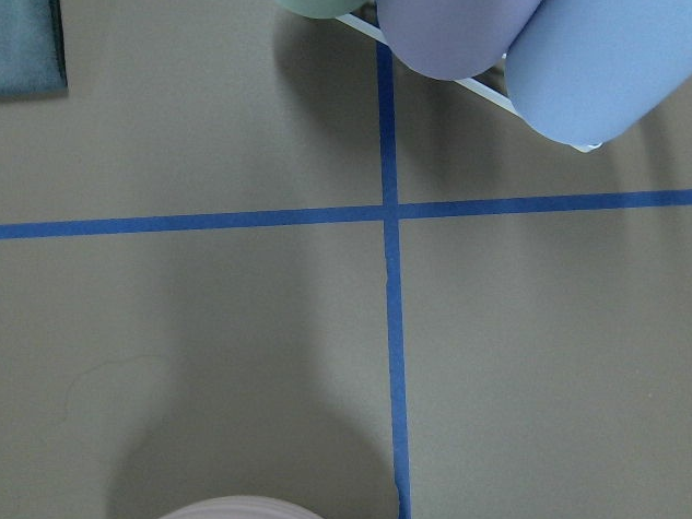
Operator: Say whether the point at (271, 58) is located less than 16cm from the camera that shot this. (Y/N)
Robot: N
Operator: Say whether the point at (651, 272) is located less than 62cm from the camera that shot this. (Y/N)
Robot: Y
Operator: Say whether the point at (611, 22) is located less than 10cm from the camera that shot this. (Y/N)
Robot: N
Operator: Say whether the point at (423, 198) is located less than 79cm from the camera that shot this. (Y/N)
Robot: Y
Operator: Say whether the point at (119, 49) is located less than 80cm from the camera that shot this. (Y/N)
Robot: Y
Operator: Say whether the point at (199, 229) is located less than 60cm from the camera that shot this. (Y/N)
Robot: Y
